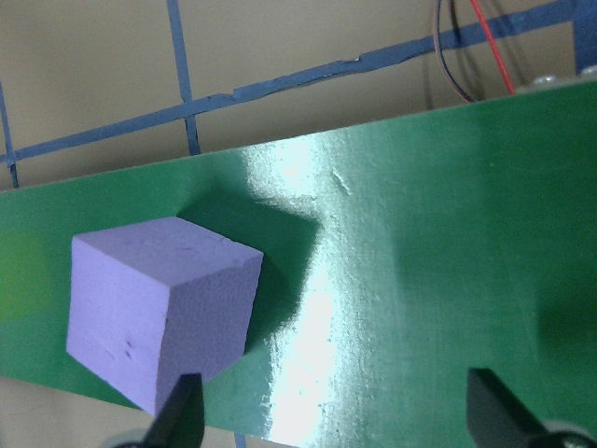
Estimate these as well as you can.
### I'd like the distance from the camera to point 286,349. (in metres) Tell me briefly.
In this image, the depth of point 286,349 is roughly 0.205 metres.

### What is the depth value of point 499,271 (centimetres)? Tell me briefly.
The range from the camera to point 499,271 is 15.3 centimetres.

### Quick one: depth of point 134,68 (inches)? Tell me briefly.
The estimated depth of point 134,68 from the camera is 12.7 inches.

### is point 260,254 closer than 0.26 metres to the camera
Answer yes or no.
yes

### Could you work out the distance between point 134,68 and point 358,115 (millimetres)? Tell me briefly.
Going straight from point 134,68 to point 358,115 covers 185 millimetres.

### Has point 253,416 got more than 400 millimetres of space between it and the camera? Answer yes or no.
no

